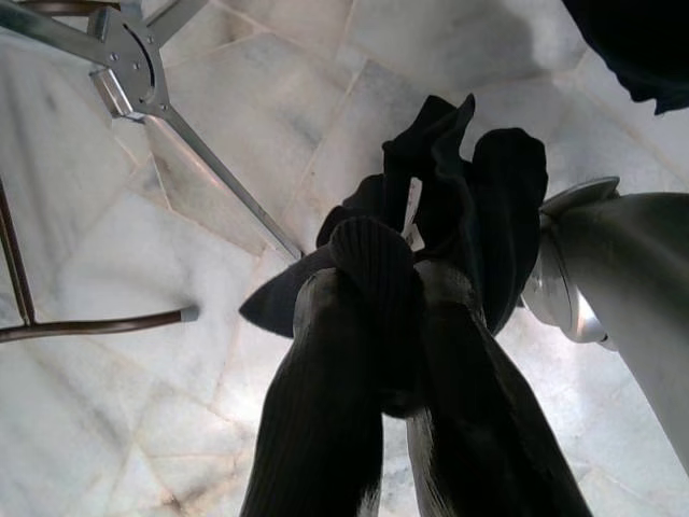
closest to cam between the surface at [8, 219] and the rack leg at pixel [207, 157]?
the rack leg at pixel [207, 157]
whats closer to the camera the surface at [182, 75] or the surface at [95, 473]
the surface at [182, 75]
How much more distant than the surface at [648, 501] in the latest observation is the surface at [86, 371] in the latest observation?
about 18.0 cm
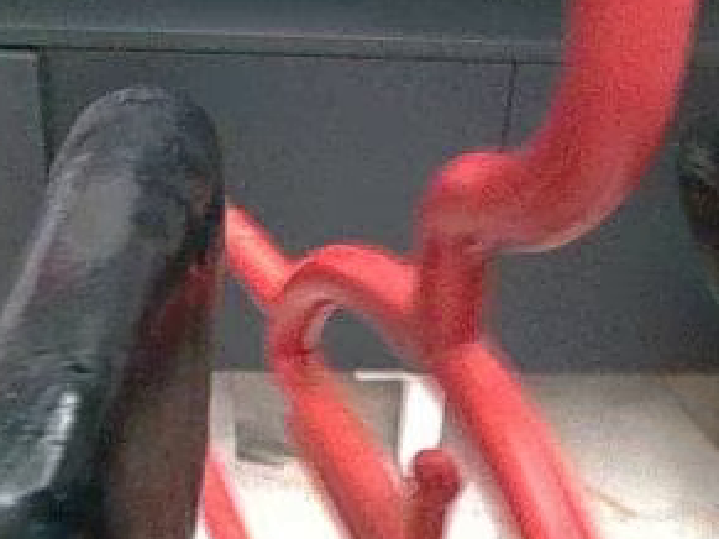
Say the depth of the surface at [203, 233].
about 7.9 cm
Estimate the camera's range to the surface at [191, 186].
about 8.0 cm
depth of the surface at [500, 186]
about 8.6 cm
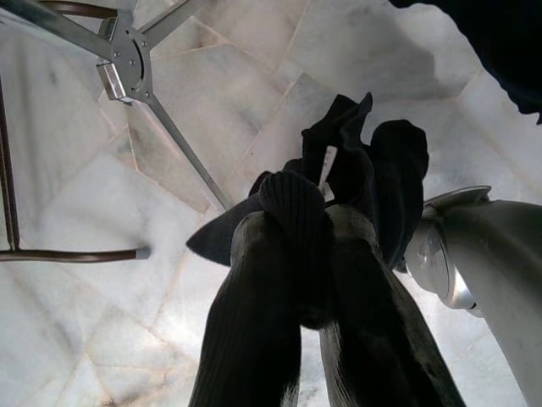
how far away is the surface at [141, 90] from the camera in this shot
about 38.9 cm
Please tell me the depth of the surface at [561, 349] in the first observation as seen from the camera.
about 62.6 cm
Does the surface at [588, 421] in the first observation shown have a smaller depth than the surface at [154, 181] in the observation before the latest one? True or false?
false
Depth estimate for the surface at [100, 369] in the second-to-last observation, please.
about 6.2 cm
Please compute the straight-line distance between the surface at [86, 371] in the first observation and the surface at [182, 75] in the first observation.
about 57.6 cm
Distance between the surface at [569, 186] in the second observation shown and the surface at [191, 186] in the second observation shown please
about 3.0 cm
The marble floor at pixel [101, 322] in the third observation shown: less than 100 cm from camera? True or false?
true
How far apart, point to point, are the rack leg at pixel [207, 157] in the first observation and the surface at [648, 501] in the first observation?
about 77.6 cm
